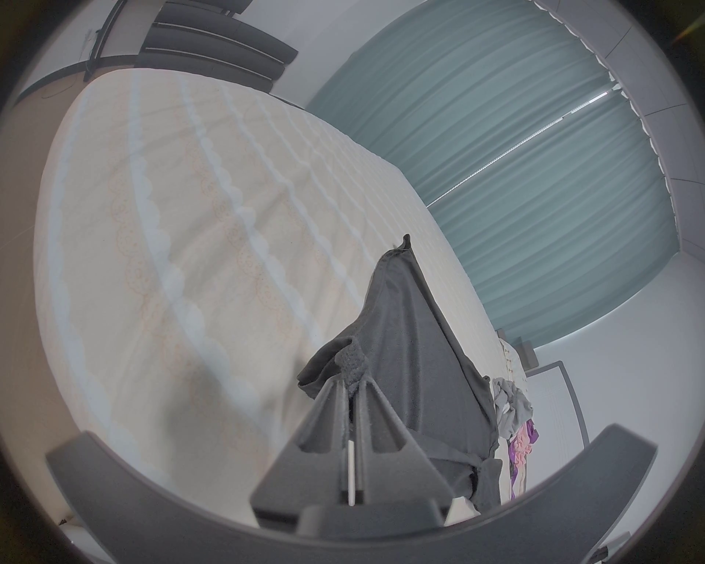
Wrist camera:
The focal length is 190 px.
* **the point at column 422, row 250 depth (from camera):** 54 centimetres
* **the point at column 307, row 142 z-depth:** 33 centimetres
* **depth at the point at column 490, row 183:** 114 centimetres
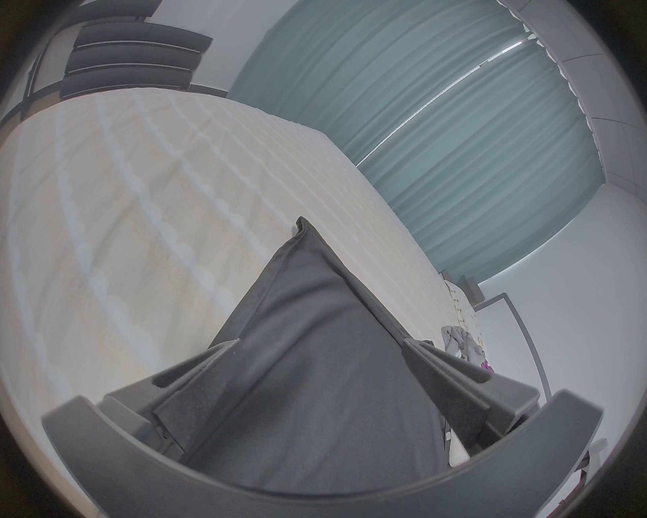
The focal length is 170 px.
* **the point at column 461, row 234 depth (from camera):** 133 centimetres
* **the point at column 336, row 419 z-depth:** 14 centimetres
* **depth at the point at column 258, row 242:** 21 centimetres
